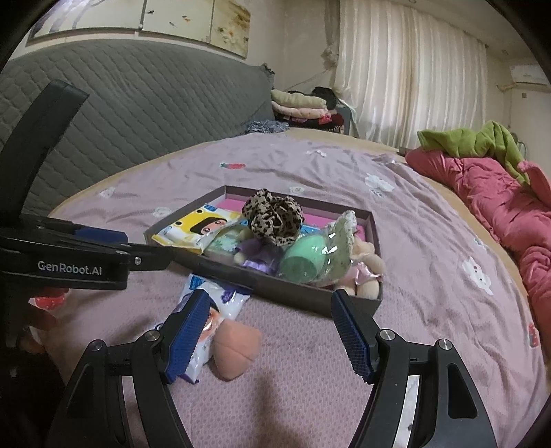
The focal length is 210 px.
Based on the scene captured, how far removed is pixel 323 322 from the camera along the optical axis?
19.3 centimetres

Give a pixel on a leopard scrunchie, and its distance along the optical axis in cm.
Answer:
[274, 216], 22.1 cm

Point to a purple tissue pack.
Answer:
(210,310)

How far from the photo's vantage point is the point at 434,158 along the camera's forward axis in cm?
73.8

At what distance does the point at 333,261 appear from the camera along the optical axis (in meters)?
0.21

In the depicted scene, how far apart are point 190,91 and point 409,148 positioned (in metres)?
2.63

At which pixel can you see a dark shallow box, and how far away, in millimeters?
[303, 293], 197 millimeters

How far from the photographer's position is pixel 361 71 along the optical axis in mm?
1900

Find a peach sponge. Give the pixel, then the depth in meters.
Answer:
(235,348), 0.150 meters

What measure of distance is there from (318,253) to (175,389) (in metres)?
0.19

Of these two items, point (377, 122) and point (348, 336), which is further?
point (377, 122)

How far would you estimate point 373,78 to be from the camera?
189.4 centimetres

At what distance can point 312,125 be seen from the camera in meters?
1.71

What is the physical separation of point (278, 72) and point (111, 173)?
98.47 inches

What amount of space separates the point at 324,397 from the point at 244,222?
0.780ft

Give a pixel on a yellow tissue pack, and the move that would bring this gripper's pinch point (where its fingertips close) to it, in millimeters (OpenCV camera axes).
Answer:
(192, 229), offset (-103, -45, 130)

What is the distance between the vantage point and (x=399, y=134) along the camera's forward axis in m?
2.16

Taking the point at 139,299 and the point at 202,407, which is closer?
the point at 202,407

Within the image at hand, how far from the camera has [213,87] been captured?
93.5 centimetres

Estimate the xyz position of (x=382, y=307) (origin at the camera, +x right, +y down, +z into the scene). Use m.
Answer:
(0.127, 0.082, 0.212)

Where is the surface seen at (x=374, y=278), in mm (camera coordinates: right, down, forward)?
(105, 43, 197)

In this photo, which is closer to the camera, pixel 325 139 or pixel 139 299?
pixel 139 299

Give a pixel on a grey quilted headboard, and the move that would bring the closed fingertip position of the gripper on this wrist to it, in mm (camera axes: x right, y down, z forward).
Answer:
(137, 102), offset (-505, -535, 431)
